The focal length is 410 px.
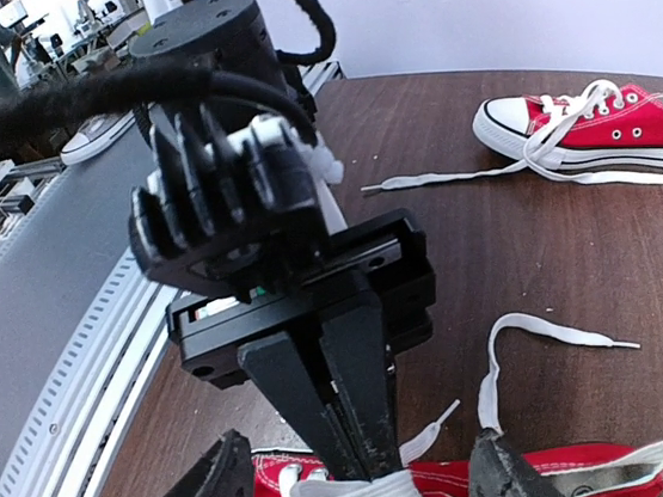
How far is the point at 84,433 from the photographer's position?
0.275 m

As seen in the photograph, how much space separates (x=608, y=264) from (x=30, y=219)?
0.807 m

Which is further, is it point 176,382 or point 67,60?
point 67,60

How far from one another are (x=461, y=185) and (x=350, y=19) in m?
0.361

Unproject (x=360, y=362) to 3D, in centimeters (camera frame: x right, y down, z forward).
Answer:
(0.9, 3.5, 12.1)

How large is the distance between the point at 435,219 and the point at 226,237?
284mm

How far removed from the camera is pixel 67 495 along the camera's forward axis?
238 millimetres

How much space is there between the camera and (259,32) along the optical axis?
0.471ft

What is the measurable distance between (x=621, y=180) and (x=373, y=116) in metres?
0.287

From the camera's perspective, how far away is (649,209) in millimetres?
266

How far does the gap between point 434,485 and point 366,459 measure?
56mm

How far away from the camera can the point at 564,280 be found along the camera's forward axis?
255 millimetres

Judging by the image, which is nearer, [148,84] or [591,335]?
[148,84]

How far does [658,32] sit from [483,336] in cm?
51.0

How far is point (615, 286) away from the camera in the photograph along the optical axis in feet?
0.779

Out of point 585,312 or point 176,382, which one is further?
point 176,382

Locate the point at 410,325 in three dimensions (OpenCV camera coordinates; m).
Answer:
(0.033, 0.033, 0.168)

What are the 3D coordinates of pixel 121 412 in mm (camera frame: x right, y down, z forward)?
(-172, 134, 282)

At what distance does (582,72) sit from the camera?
42.3 cm

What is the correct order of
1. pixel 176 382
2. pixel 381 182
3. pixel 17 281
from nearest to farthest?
pixel 176 382
pixel 381 182
pixel 17 281

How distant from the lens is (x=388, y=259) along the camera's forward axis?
0.482 ft

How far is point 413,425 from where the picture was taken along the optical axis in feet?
0.733

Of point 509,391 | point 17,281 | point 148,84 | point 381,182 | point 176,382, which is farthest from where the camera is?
point 17,281
